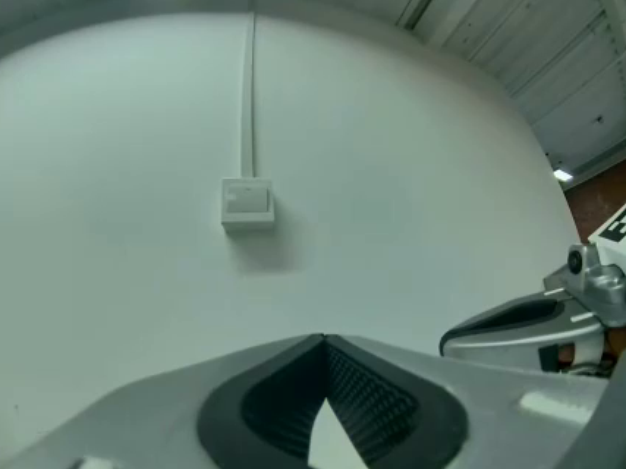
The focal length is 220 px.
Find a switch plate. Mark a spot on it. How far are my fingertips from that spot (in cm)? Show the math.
Where the fingertips would meet: pixel (336, 327), depth ~ 11.0 cm
Switch plate: pixel (248, 205), depth ~ 34.2 cm
Forward = object depth - fingertip depth = 34.2 - 11.0 = 23.2 cm
Right of the fingertips ~ -12.3 cm
Down from the fingertips ~ -8.5 cm
Distance = sqrt(forward**2 + right**2 + down**2) = sqrt(23.2**2 + (-12.3)**2 + (-8.5)**2) = 27.6 cm
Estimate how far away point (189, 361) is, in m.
0.276
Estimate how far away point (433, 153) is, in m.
0.614
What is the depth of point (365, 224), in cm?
44.7
